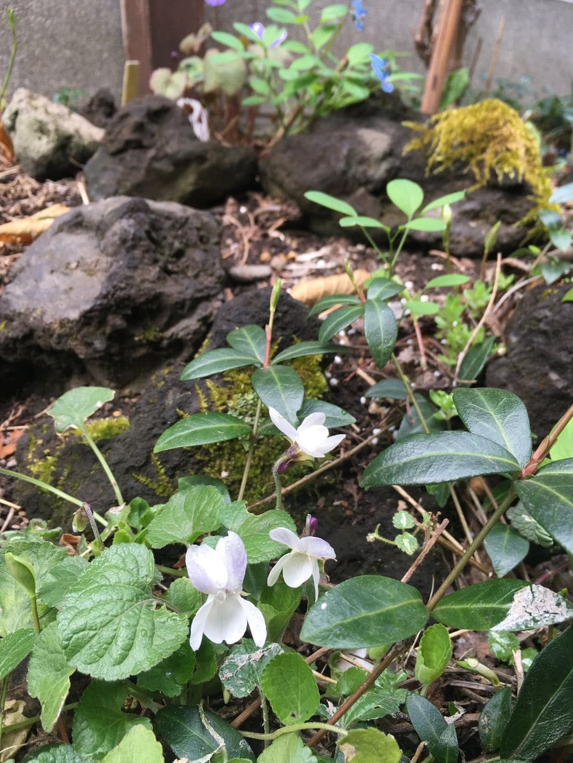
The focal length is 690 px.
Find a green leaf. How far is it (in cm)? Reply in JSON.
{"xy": [438, 459], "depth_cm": 16.3}
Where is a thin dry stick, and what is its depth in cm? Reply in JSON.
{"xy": [481, 320], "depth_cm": 27.2}
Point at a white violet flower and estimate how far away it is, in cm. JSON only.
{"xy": [223, 592], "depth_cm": 15.8}
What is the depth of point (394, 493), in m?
0.23
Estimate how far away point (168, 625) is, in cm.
16.2
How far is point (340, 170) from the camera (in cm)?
34.3
